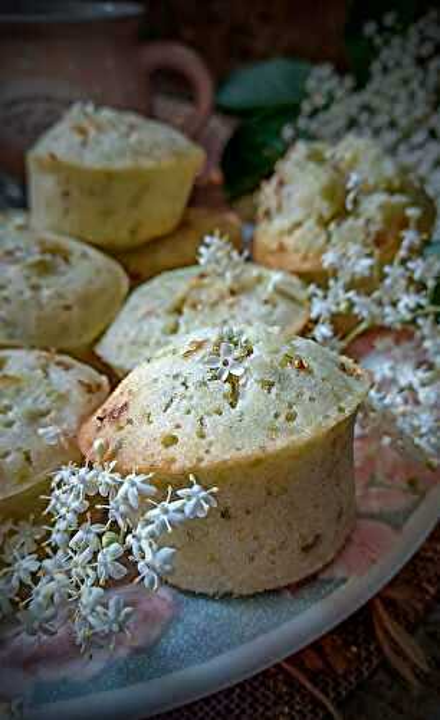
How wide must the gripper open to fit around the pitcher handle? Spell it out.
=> Thirty millimetres
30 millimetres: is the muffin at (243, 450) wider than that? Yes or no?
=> Yes
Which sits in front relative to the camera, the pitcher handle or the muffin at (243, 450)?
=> The muffin
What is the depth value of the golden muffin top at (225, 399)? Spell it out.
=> Three hundred twenty-four millimetres
